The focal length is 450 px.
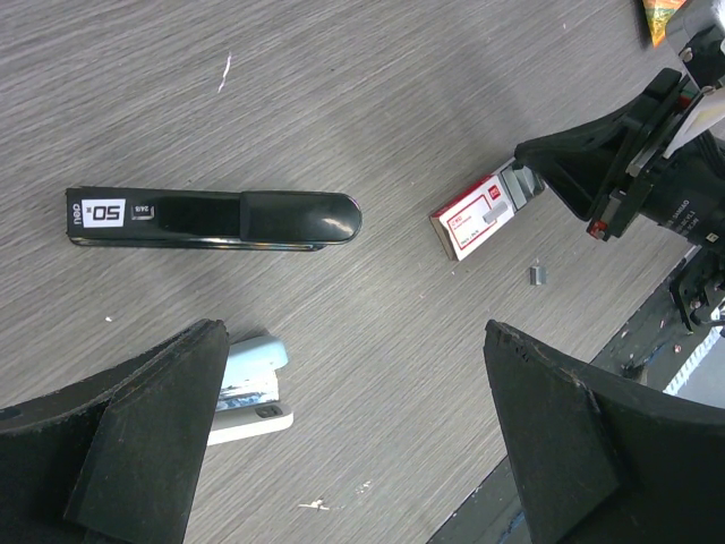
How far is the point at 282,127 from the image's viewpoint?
0.936 feet

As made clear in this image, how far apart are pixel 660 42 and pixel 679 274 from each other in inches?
9.87

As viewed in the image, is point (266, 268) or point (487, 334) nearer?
point (487, 334)

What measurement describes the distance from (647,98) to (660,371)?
0.364 meters

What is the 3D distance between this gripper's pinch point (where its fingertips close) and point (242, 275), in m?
0.150

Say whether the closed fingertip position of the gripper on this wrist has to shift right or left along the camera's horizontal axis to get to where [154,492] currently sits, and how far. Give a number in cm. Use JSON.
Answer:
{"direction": "left", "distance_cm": 4.2}

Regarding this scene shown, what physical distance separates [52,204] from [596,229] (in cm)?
33.5

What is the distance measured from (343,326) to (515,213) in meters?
0.183

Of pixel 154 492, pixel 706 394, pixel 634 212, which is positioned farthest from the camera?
pixel 706 394

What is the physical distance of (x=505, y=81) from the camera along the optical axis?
36.8cm

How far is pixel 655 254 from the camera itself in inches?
18.85

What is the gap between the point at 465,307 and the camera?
36.2cm

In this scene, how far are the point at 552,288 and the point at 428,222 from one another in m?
0.150

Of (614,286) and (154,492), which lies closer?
(154,492)

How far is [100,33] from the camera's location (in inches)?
9.34

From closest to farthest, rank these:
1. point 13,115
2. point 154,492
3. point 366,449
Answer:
point 154,492 < point 13,115 < point 366,449

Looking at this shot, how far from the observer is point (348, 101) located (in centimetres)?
30.5

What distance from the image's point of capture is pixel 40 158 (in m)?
0.228

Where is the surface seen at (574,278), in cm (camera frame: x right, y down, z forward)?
(20.1, 0.4, 42.1)

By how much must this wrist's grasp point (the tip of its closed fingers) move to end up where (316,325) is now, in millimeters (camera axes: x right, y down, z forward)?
(-29, 17, 155)

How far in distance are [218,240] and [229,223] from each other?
0.011 metres

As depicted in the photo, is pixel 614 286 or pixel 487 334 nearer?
pixel 487 334

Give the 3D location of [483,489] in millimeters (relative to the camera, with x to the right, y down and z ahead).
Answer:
(103, 186, 382)

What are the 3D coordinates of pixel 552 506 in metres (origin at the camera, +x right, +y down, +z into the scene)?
(0.042, 0.051, 0.098)

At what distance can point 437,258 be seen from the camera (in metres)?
0.346

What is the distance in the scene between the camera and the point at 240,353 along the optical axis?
258 mm

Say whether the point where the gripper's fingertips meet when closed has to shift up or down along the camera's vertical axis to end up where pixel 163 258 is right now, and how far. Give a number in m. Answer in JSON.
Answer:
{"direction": "up", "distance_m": 0.027}
